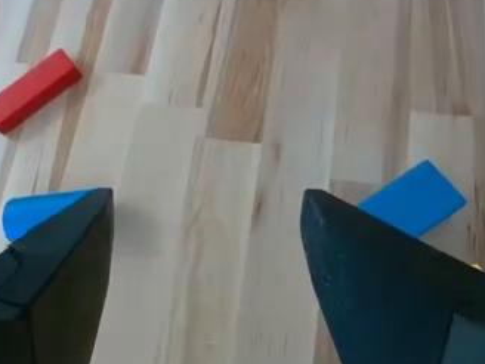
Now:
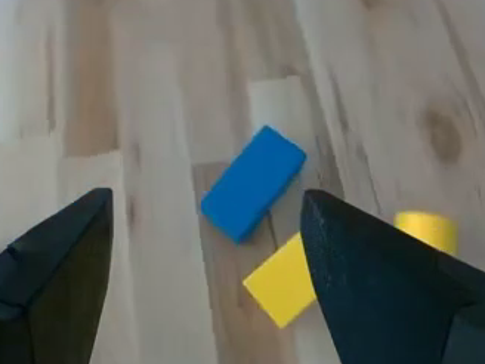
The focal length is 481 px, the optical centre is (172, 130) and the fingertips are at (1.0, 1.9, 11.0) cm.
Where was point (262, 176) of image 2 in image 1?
[409, 211]
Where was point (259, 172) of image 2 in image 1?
[407, 205]
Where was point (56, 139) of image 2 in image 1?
[201, 116]
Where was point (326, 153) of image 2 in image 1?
[483, 206]
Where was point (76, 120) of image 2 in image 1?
[224, 103]
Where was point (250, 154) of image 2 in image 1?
[402, 185]
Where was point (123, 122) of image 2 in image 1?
[269, 116]
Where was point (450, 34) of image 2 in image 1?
out of view
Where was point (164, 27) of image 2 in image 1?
[335, 33]
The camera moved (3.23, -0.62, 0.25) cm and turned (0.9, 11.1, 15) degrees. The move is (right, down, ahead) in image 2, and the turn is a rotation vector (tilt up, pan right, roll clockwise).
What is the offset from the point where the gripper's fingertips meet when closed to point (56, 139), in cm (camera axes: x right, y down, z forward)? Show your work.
In image 1: (201, 116)
Lens distortion: small
With the camera's turn undone = (201, 116) rotated by (-0.9, -11.1, -15) degrees = (105, 129)
Shift in x = 105 - 56 = 49 px
Pixels from centre = 105 - 172 = -67 px
Depth = (focal length * move right - pixels from centre * move ahead) / shift = (481 * 3.23 - (-67) * 0.25) / 49 = (1553.63 - (-16.75)) / 49 = 1570.38 / 49 = 32.0 cm
Right of the camera = (x - centre x) * depth / focal length = (56 - 172) * 32.0 / 481 = -7.7 cm
Down from the camera = (y - centre y) * depth / focal length = (139 - 130) * 32.0 / 481 = 0.6 cm
From the fingertips = (right, down, depth) - fingertips = (-7.7, 0.6, 32.0) - (1.0, 1.9, 11.0) = (-8.7, -1.3, 21.0) cm
Would closing now pinch that exact spot? no
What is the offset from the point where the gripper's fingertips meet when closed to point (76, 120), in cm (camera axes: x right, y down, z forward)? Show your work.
In image 1: (224, 103)
Lens distortion: small
With the camera's turn undone = (224, 103) rotated by (-0.9, -11.1, -15) degrees = (124, 110)
Shift in x = 124 - 76 = 48 px
Pixels from centre = 124 - 172 = -48 px
Depth = (focal length * move right - pixels from centre * move ahead) / shift = (481 * 3.23 - (-48) * 0.25) / 48 = (1553.63 - (-12)) / 48 = 1565.63 / 48 = 32.6 cm
Right of the camera = (x - centre x) * depth / focal length = (76 - 172) * 32.6 / 481 = -6.5 cm
Down from the camera = (y - centre y) * depth / focal length = (120 - 130) * 32.6 / 481 = -0.7 cm
From the fingertips = (right, down, depth) - fingertips = (-6.5, -0.7, 32.6) - (1.0, 1.9, 11.0) = (-7.5, -2.6, 21.6) cm
Would closing now pinch that exact spot? no
